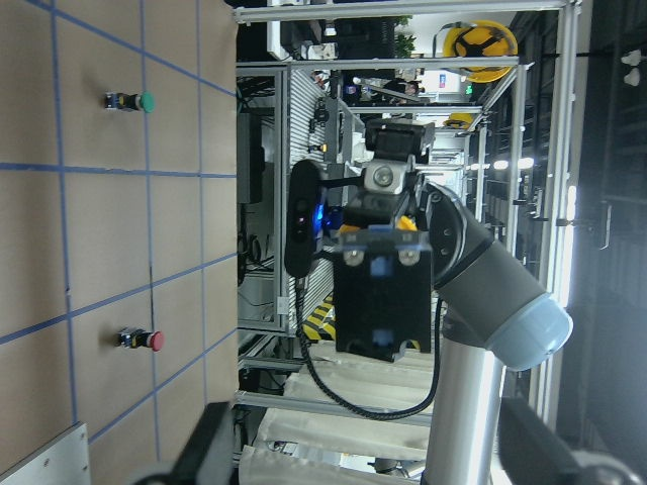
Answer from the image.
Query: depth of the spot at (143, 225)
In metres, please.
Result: Maybe 0.964 m.
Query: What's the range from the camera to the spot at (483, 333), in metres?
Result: 0.436 m or so.
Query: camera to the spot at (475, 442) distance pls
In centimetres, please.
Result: The spot at (475, 442) sits about 51.6 cm away.
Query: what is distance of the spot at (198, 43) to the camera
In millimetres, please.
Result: 1154 mm.
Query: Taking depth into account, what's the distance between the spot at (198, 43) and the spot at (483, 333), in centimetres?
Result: ~103.1 cm
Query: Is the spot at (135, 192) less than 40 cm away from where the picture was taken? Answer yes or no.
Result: no
